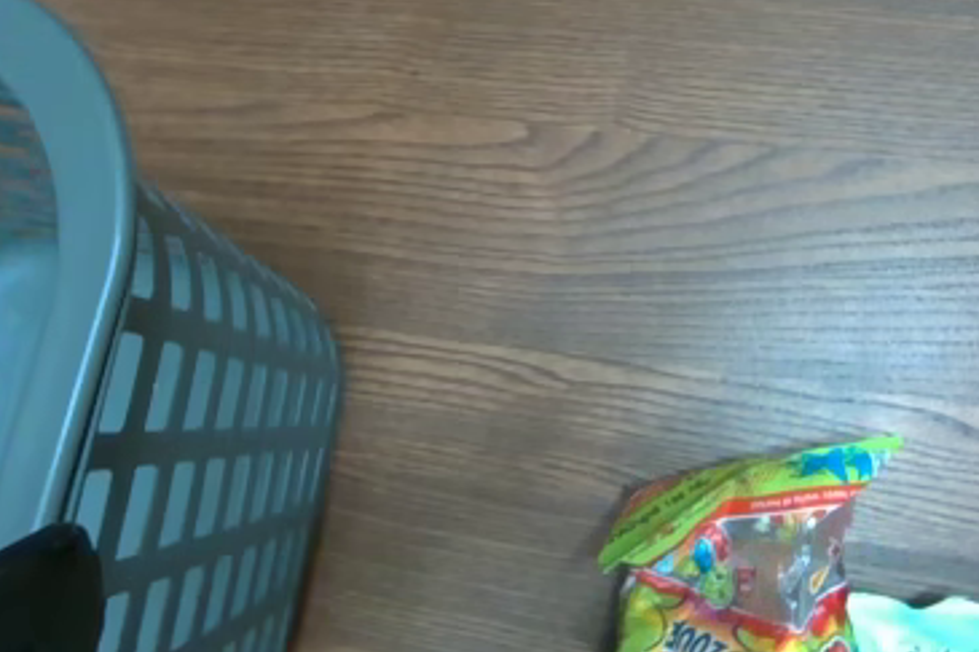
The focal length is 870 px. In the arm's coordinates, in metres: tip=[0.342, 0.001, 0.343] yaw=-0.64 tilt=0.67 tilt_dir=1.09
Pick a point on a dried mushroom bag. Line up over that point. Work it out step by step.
Dried mushroom bag: pixel (725, 537)
Where the gripper would land: (630, 479)
Gap right in the picture ≈ 0.044 m
Gap up in the picture ≈ -0.024 m
Picture right, in the arm's axes = (cos(yaw), sin(yaw)) = (cos(-0.64), sin(-0.64)) = (0.802, -0.597)
Picture up, in the arm's axes = (-sin(yaw), cos(yaw)) = (0.597, 0.802)
Move = gap right × picture right + gap up × picture up = 0.044 × (0.802, -0.597) + (-0.024) × (0.597, 0.802) = (0.021, -0.046) m
Goal = tip + move = (0.342, 0.001) + (0.021, -0.046) = (0.363, -0.045) m
Length of the move = √(0.021² + (-0.046)²) = 0.051 m
Lined up to begin with (within 0.02 m)? 0.051 ≥ 0.02, so no
